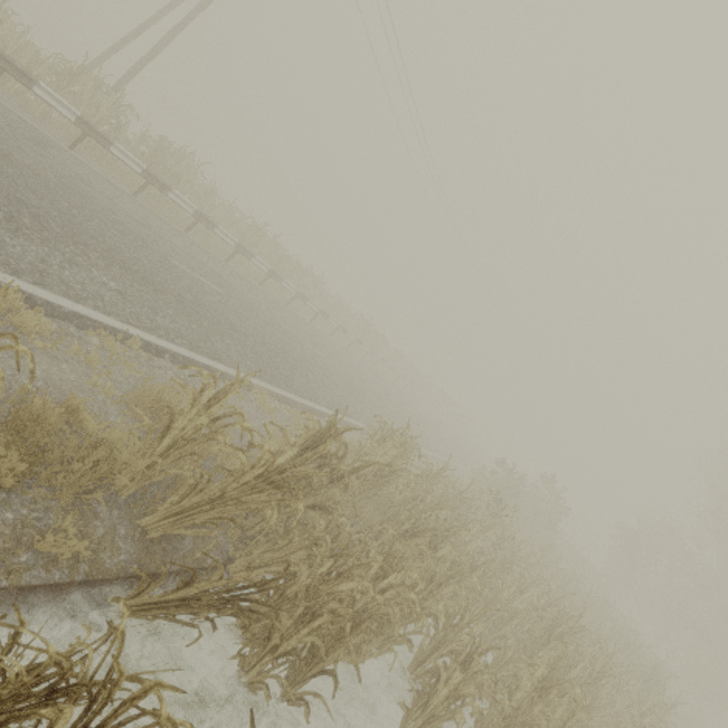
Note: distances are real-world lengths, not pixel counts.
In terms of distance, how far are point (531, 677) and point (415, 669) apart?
1621 millimetres

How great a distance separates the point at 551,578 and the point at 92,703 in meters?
14.2

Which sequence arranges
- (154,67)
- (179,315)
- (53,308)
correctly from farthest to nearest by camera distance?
1. (154,67)
2. (179,315)
3. (53,308)

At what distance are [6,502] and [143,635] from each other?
5.58ft

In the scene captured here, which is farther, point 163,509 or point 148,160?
point 148,160

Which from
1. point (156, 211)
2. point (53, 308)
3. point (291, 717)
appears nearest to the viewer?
point (291, 717)

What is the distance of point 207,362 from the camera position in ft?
29.5

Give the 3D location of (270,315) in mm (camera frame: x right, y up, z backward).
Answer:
(-2852, 1555, -15876)

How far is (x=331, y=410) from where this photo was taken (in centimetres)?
1350

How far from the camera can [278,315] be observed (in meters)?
17.0

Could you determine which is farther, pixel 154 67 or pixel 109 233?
pixel 154 67

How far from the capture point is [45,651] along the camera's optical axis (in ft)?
8.43

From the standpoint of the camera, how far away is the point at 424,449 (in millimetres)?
21507

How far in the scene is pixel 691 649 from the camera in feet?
91.2

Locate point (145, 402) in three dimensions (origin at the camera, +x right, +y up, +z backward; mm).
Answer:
(-2585, -443, -6246)

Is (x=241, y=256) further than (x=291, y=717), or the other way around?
(x=241, y=256)

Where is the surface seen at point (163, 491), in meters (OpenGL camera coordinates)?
(-2.13, -1.36, -5.67)

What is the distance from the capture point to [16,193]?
25.1ft

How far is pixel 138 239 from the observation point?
10.7m

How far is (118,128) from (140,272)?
7.88 metres

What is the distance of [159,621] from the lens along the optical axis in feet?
16.2
